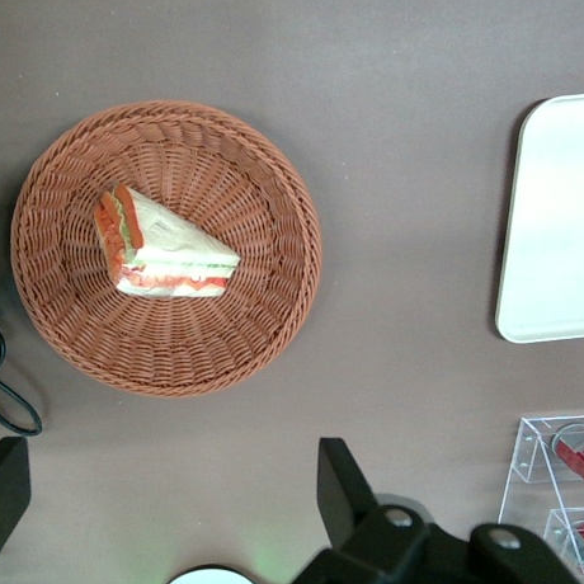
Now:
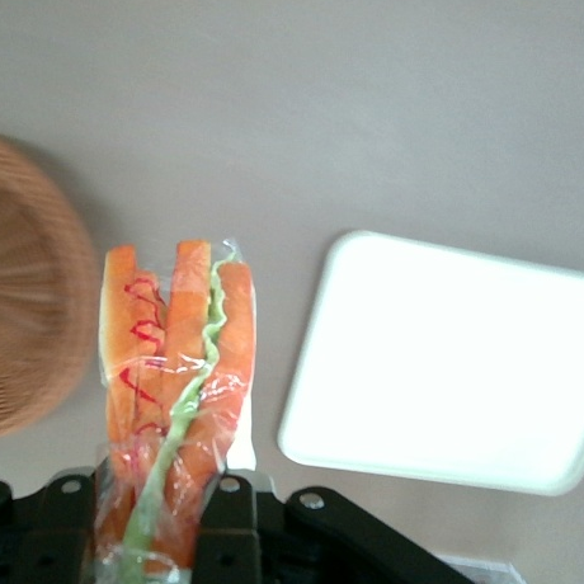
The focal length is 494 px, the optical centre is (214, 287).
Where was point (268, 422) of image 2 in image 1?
[482, 312]
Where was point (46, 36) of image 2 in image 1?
[223, 0]
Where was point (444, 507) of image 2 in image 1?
out of view
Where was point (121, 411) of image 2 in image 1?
moved
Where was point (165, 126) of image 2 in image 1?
[343, 52]
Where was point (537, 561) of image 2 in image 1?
out of view
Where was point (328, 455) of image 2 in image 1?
[546, 332]
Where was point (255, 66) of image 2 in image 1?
out of view
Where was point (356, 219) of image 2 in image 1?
[542, 89]
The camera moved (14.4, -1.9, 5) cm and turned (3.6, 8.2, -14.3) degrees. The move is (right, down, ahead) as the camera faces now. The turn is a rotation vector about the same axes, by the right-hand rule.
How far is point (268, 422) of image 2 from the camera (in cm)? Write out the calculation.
In image 1: (482, 312)
Lens distortion: small
Corrected for the turn = (482, 312) rotated by (-3.6, -8.2, 14.3) degrees = (382, 394)
Shift in x = 382 − 268 = 114 px
Pixels from centre = 382 − 214 = 168 px
Depth = (focal length × move right − pixels from centre × move ahead) ÷ shift = (494 × 14.4 − 168 × 5) ÷ 114 = (7113.6 − 840) ÷ 114 = 6273.6 ÷ 114 = 55.0 cm
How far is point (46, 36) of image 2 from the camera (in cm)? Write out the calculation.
In image 1: (223, 0)
Lens distortion: small
Corrected for the turn = (223, 0) rotated by (-3.6, -8.2, 14.3) degrees = (218, 42)
Shift in x = 218 − 46 = 172 px
Pixels from centre = 218 − 214 = 4 px
Depth = (focal length × move right − pixels from centre × move ahead) ÷ shift = (494 × 14.4 − 4 × 5) ÷ 172 = (7113.6 − 20) ÷ 172 = 7093.6 ÷ 172 = 41.2 cm
